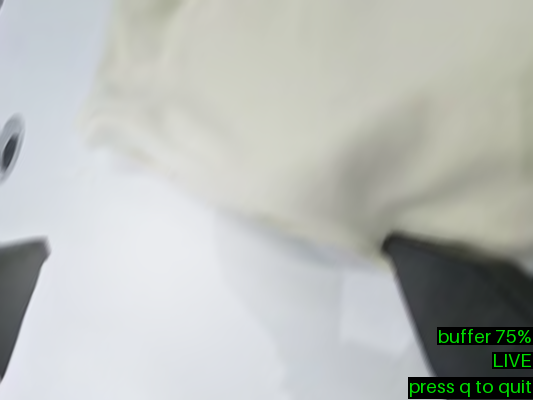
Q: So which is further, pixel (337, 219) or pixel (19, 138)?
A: The farther one is pixel (19, 138).
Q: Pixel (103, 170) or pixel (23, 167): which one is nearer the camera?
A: Pixel (103, 170).
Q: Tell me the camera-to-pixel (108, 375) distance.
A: 17.4 cm, roughly.
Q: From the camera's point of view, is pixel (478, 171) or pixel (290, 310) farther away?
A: The more distant is pixel (290, 310).
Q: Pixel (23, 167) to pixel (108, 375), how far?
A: It's about 19.7 cm.
